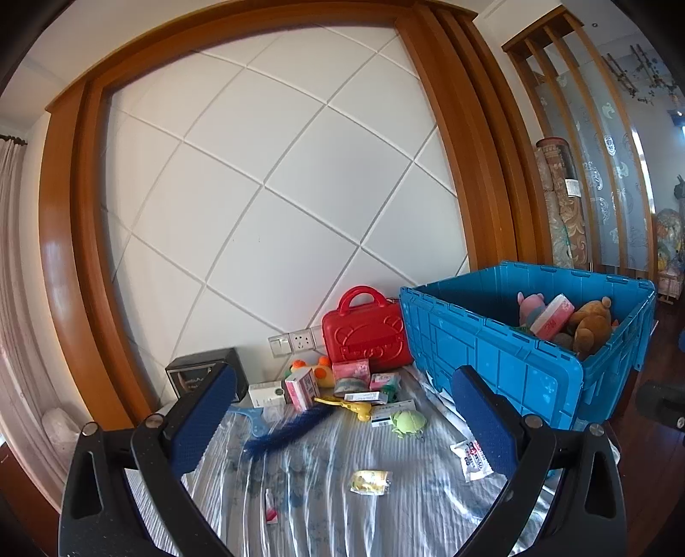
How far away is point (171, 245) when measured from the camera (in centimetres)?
84.3

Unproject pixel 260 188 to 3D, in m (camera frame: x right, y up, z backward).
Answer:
(-0.287, 0.364, -0.870)

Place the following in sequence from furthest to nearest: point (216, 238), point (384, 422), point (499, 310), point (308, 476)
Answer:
point (216, 238), point (499, 310), point (384, 422), point (308, 476)

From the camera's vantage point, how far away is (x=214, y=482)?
452mm

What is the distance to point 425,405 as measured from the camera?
24.73 inches

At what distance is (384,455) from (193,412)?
1.831 feet

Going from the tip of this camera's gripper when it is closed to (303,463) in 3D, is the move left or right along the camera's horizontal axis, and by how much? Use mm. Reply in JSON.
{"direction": "left", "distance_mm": 86}

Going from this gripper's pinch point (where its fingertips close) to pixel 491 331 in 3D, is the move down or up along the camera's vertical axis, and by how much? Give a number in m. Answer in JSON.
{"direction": "down", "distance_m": 0.029}

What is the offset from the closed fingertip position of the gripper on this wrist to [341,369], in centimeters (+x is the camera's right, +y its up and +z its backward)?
(0.2, -21.6, -66.4)

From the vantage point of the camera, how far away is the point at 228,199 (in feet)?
2.811

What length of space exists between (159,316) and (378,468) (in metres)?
0.943

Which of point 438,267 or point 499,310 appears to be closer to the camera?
point 499,310

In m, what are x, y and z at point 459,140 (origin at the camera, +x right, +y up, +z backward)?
(0.467, 0.587, -0.837)

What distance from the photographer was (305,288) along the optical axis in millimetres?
949

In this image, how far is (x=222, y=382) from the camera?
0.096 meters

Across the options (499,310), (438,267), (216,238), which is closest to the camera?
(499,310)

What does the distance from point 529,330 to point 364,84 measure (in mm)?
1074

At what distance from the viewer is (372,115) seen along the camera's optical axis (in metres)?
0.883

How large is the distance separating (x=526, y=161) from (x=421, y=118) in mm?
512

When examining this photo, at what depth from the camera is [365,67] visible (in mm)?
839

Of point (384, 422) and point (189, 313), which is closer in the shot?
point (384, 422)

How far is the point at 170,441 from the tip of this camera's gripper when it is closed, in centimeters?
9.0

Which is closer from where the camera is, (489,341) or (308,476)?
(489,341)

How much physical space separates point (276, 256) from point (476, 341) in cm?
72.9

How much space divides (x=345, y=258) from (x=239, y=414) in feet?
2.179

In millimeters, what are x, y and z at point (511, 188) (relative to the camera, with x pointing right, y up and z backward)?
(712, 419, -863)

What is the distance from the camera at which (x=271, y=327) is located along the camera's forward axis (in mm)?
950
